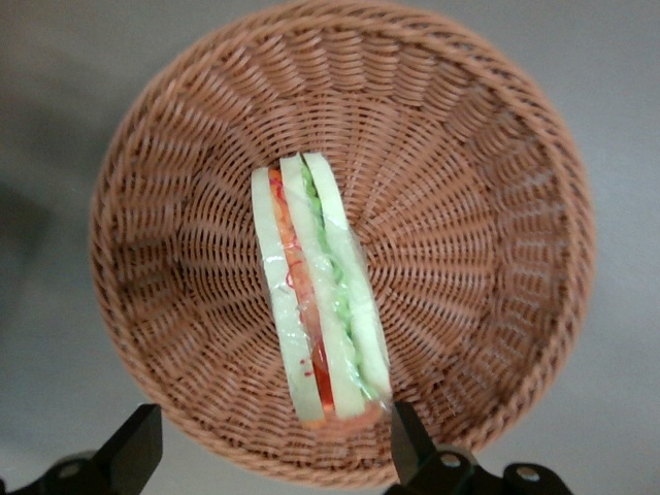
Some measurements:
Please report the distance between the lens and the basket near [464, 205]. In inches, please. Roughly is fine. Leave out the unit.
10
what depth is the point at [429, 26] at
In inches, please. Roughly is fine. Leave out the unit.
8
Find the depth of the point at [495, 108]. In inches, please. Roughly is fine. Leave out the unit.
9
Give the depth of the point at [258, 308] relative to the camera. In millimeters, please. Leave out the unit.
282
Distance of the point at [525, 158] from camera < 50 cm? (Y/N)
Y
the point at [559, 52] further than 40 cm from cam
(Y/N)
N
